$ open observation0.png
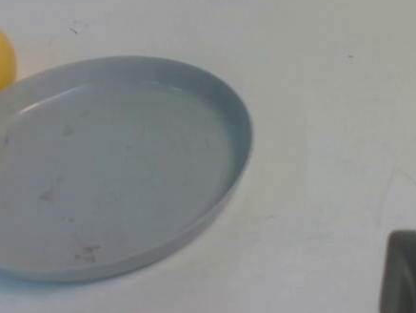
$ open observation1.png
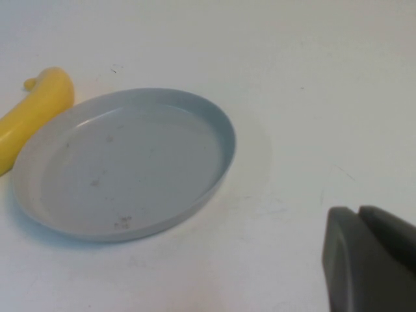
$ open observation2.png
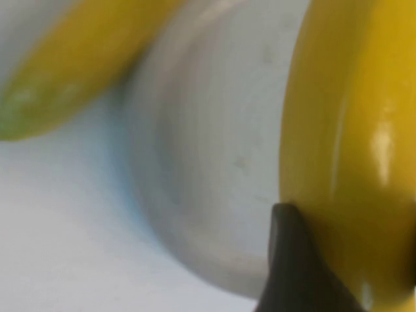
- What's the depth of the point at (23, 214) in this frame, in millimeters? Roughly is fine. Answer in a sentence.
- The z-distance from the camera to the point at (23, 214) is 213 mm.
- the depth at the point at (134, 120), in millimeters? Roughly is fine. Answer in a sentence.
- In camera coordinates, the point at (134, 120) has a depth of 221 mm.
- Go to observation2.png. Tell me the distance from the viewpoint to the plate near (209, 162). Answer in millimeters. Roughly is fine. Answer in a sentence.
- The distance between the lens and the plate near (209, 162) is 234 mm.
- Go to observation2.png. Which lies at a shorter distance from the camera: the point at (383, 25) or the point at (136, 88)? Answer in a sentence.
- The point at (383, 25) and the point at (136, 88) differ in depth, and the closer of them is the point at (383, 25).
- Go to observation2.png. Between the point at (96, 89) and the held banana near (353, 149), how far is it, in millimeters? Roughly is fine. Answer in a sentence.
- Measured in 3D, the distance from the held banana near (353, 149) to the point at (96, 89) is 151 mm.
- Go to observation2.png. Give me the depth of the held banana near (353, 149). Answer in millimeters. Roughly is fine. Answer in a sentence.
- The z-distance from the camera to the held banana near (353, 149) is 89 mm.
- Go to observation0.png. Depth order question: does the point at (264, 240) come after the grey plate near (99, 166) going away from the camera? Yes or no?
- no
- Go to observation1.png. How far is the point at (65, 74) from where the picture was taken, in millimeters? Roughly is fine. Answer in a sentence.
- The distance between the lens and the point at (65, 74) is 429 mm.
